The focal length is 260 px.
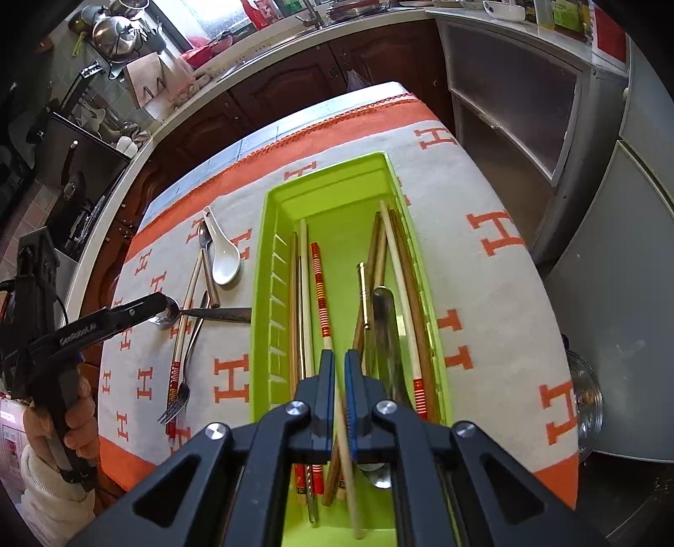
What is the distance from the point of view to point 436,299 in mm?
177

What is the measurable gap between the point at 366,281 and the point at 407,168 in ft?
0.452

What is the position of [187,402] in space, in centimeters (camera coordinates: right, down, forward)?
(-15.8, 11.8, 21.9)

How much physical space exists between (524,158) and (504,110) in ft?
0.469

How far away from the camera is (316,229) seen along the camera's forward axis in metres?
0.244

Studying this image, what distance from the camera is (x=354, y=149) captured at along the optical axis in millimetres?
286

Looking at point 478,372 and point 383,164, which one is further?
point 383,164

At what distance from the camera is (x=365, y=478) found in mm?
140

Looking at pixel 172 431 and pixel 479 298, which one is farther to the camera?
pixel 172 431

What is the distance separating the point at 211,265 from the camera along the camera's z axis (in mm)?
289

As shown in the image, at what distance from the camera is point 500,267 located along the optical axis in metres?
0.167

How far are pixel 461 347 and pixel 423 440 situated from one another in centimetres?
11.2

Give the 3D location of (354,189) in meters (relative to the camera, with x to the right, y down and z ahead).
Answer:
(0.016, -0.095, 0.230)

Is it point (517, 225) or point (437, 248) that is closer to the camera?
point (437, 248)

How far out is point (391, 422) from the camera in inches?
2.84

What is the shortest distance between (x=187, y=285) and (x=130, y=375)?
0.577 feet

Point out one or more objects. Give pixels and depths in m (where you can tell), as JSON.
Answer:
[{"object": "lime-green plastic tray", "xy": [265, 252], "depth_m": 0.201}, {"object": "pale wooden chopstick", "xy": [341, 420]}]

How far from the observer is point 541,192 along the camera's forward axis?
466 millimetres
